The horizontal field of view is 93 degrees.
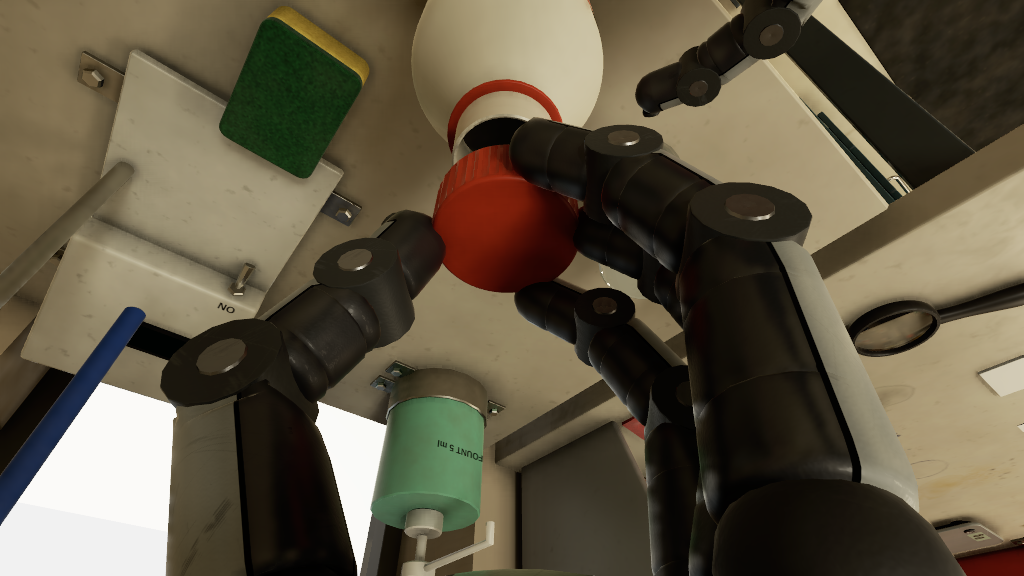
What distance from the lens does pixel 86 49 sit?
0.33 m

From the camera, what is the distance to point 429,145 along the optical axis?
38.1 cm

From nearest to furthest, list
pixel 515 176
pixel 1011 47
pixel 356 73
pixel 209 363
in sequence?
pixel 209 363, pixel 515 176, pixel 356 73, pixel 1011 47

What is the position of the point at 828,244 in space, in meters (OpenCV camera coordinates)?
(0.323, -0.044, 0.498)

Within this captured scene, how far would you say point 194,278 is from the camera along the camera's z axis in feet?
1.45

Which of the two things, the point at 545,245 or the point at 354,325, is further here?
the point at 545,245

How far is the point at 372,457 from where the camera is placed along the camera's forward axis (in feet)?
9.34

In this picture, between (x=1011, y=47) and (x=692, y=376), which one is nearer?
(x=692, y=376)

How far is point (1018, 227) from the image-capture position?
0.44 m

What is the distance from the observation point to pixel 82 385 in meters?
0.27

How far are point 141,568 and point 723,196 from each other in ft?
20.30

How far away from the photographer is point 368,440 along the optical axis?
2.70 m

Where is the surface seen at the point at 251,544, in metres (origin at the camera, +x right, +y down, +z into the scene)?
(-0.033, 0.032, 0.062)

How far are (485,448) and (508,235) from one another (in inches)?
26.45

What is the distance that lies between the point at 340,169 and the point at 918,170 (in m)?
0.58

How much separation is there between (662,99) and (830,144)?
0.23 metres

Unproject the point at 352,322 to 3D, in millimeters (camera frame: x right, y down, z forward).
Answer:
(-34, 7, 103)

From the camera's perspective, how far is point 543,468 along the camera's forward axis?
74.8cm

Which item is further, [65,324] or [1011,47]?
[1011,47]

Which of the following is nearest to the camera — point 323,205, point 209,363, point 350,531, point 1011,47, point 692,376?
point 692,376

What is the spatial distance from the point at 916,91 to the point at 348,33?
55.98 inches

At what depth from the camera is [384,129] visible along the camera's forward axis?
371mm

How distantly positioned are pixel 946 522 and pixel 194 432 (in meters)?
1.35
